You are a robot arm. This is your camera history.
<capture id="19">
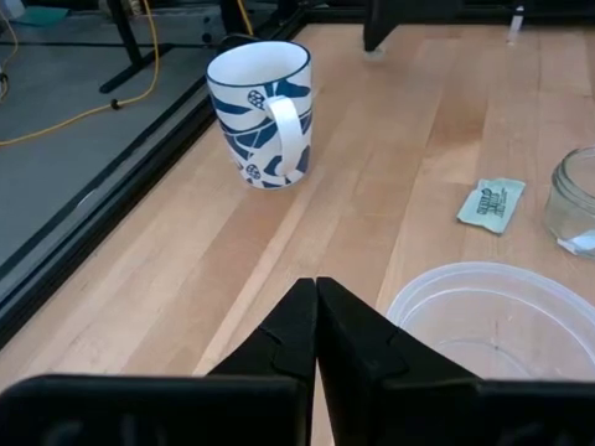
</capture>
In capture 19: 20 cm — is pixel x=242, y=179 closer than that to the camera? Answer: nope
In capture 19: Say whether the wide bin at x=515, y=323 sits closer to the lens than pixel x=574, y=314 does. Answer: nope
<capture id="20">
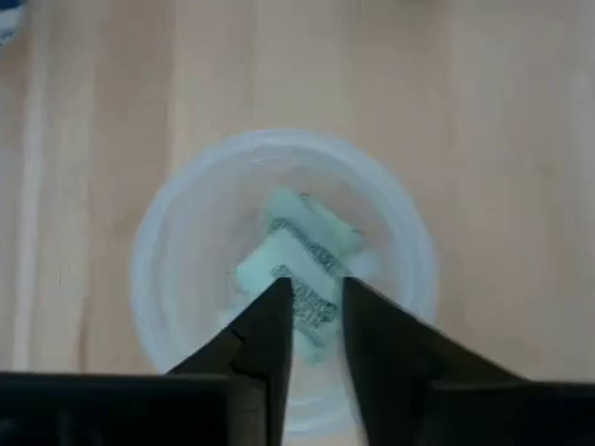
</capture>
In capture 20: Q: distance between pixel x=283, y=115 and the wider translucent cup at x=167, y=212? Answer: 8 cm
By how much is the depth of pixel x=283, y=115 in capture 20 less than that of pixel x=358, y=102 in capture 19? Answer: 27 cm
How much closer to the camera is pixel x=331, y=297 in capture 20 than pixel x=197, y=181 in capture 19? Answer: 21 cm
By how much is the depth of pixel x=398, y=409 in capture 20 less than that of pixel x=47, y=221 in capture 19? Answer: 173 cm
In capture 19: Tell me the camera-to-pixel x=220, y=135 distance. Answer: 45 cm
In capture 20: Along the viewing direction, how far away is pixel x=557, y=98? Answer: 18 cm
